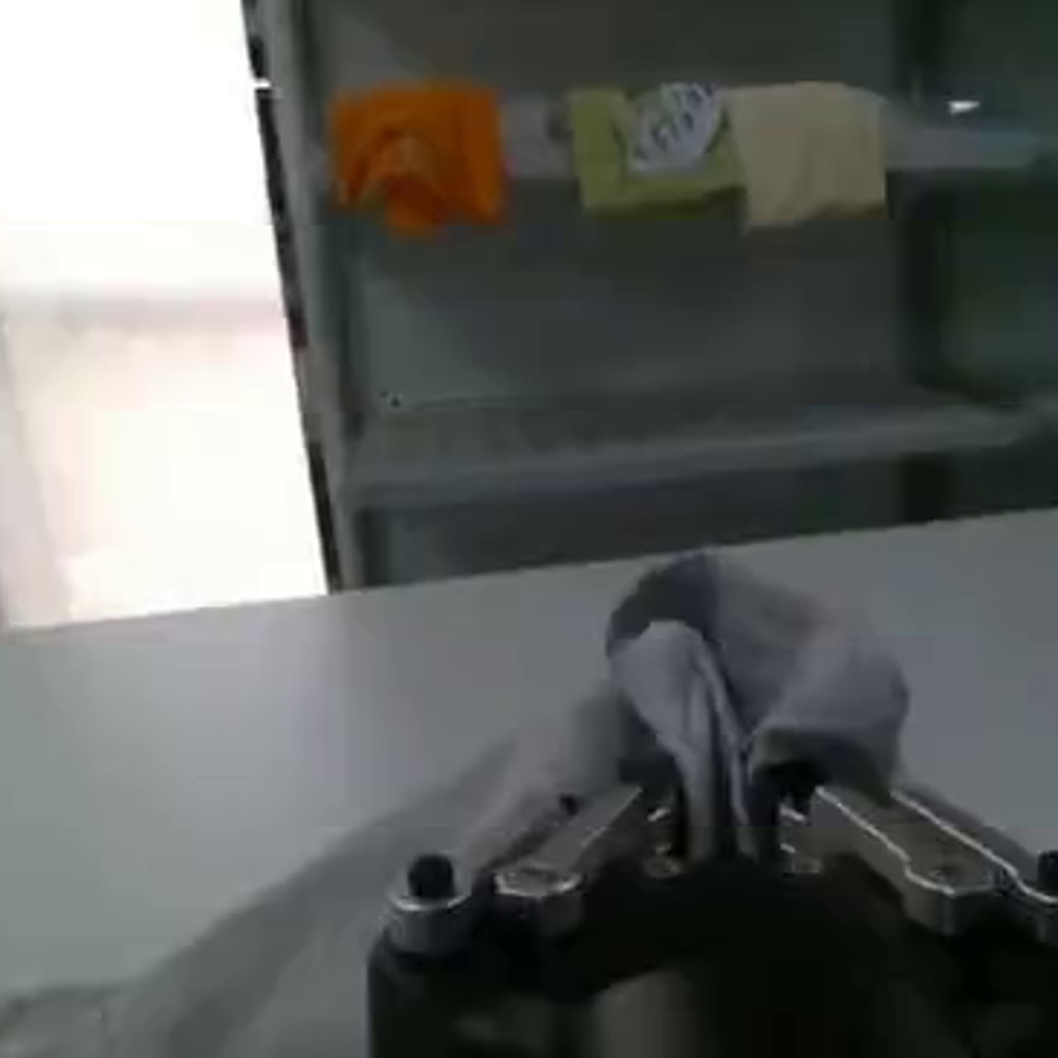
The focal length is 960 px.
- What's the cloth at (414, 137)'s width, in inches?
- 7.0 inches
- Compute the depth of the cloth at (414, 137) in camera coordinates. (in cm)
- 101.4 centimetres
